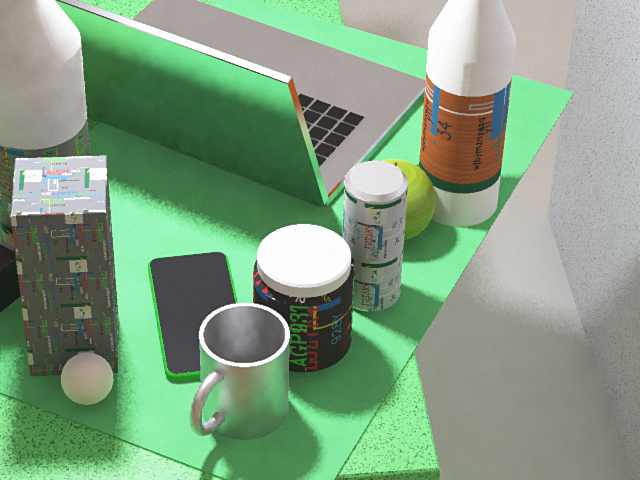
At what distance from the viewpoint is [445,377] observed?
2.343 metres

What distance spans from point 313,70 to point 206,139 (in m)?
0.190

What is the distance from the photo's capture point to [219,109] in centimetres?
159.8

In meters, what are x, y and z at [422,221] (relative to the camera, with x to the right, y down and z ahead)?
(0.092, -0.017, 1.603)

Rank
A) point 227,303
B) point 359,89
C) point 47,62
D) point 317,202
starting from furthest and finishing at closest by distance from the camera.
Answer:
point 359,89, point 317,202, point 227,303, point 47,62

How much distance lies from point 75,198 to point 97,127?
36.6cm

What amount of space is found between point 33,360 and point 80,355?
4.9cm

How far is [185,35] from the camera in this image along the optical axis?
185.1 cm

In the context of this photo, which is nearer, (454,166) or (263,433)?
(263,433)

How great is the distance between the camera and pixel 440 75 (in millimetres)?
1553

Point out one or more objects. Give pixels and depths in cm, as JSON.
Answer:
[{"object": "laptop", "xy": [239, 94], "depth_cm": 155.3}, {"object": "jar", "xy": [308, 292], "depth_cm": 144.3}]

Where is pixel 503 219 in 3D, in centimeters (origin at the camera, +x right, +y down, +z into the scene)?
(26.6, -3.0, 258.4)

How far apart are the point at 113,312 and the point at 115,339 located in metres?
0.030

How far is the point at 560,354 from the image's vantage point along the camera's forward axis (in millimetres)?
2380

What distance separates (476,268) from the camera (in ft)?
8.214

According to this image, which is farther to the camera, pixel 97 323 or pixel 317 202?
pixel 317 202

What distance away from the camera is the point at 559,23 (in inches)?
116.52

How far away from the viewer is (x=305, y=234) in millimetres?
1485
